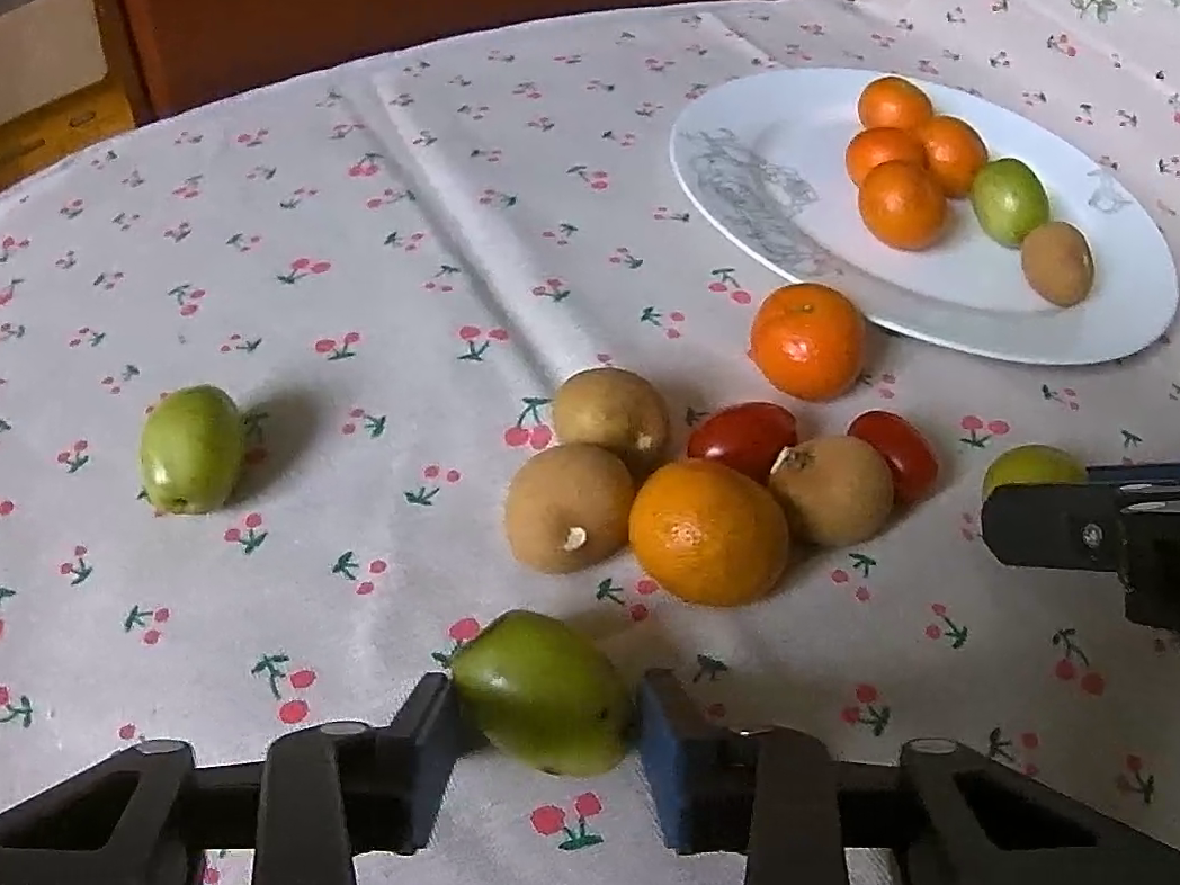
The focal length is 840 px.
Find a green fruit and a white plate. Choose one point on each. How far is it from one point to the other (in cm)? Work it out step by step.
Green fruit: pixel (537, 685), depth ≈ 13.7 cm
White plate: pixel (762, 145), depth ≈ 30.3 cm
Offset in the image plane ≈ 18.7 cm
Depth offset = 30.3 - 13.7 = 16.6 cm
Total distance = √(offset in the image plane² + depth offset²) = √(18.7² + 16.6²) = 25.0 cm
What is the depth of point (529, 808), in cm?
15.5
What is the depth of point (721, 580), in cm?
16.8
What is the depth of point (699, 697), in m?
0.17
